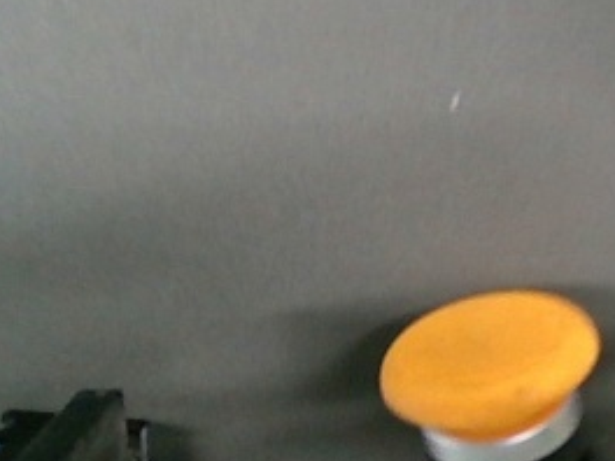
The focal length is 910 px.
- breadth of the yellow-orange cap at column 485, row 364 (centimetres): 4.0
